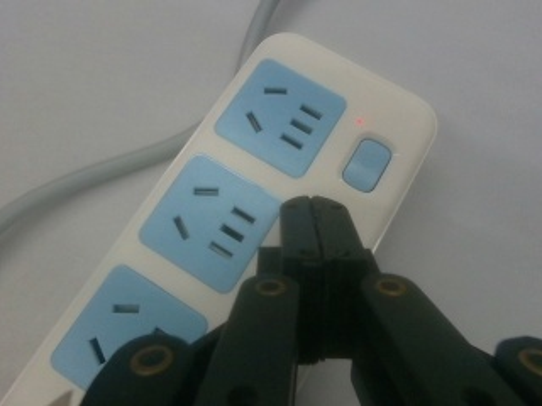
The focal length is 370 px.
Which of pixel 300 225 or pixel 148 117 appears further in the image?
pixel 148 117

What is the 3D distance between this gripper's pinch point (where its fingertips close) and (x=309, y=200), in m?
0.007

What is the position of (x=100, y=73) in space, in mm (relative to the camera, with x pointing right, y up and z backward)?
(-74, 57, -161)

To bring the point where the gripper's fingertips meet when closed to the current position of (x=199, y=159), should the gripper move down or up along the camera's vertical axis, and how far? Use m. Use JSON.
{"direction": "up", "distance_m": 0.020}

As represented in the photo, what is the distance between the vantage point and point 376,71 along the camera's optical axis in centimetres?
16.0

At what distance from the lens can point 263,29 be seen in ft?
0.52

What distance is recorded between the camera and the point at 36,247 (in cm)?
14.3

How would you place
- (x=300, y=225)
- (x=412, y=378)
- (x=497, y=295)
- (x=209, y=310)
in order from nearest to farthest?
(x=412, y=378) < (x=300, y=225) < (x=209, y=310) < (x=497, y=295)

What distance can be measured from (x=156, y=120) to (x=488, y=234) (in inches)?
5.58

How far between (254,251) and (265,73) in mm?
61

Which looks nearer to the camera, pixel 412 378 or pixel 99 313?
pixel 412 378

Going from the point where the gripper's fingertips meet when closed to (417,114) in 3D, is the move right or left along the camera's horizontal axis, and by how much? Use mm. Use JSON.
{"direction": "right", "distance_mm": 38}

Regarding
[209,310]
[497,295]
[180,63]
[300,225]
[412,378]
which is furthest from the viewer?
[180,63]

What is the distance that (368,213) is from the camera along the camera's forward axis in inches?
4.50

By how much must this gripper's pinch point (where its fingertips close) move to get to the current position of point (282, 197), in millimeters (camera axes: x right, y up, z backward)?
(-7, 8, -3)

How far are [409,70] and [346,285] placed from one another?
12.2 centimetres

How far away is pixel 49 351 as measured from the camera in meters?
0.11

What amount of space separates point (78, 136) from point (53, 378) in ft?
0.31

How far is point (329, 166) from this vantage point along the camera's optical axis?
11.8cm

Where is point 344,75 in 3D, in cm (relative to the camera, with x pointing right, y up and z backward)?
(2.5, 4.4, -12.7)

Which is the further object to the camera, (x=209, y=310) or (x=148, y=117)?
(x=148, y=117)

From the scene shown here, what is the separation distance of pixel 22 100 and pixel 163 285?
0.369 feet

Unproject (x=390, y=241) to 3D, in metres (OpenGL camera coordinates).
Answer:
(0.046, -0.015, -0.142)

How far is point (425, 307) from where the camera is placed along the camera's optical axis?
0.211 feet

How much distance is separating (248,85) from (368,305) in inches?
3.45

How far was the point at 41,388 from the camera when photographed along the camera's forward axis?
0.338 ft

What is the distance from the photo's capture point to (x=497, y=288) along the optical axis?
0.14 meters
